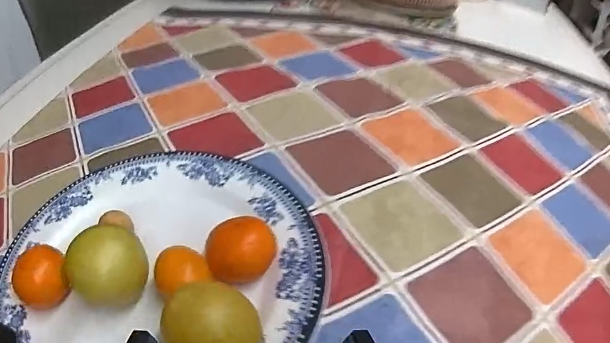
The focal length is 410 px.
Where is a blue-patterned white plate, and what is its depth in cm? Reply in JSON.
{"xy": [175, 196], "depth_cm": 29.2}
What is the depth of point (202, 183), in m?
0.294
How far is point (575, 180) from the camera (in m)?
0.285
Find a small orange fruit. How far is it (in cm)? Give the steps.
Location: (178, 265)
Edges: (154, 278), (203, 257)
Size in the image = sqrt((203 - 154)**2 + (278 - 257)**2) = 53 px
Actual size ~ 2.9 cm
Distance from the camera = focal length * actual size / size in the image = 410 * 2.9 / 53 = 22.4 cm
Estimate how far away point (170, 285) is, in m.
0.217
